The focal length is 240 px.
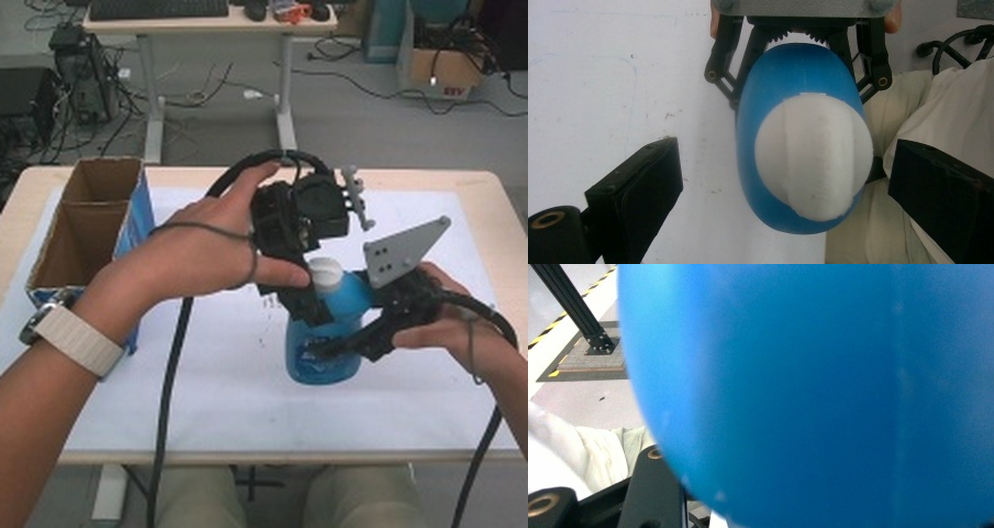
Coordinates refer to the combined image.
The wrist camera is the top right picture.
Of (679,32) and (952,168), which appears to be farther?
(679,32)

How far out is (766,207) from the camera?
0.09 m

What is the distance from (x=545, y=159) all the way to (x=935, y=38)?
52.27 inches

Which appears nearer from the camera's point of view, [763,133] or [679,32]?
[763,133]

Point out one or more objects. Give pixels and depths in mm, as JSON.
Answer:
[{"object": "cap", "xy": [812, 158], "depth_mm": 55}]

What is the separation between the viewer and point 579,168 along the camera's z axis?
0.35 metres

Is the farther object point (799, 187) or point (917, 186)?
point (917, 186)

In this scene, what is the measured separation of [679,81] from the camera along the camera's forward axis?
0.36 m

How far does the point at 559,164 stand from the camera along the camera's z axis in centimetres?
35.0

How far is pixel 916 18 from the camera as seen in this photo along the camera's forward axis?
3.349 ft

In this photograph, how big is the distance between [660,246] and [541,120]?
0.26 meters

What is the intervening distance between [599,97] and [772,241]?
33.1cm

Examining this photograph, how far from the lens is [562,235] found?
6.0cm

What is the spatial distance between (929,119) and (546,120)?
23.53 inches

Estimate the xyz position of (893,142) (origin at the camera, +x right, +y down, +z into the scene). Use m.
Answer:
(0.231, 0.018, 0.415)

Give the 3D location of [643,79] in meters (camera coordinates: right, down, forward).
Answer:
(-0.176, -0.079, 0.358)

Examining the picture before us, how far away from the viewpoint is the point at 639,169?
0.272 feet

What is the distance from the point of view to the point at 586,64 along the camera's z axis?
362 millimetres
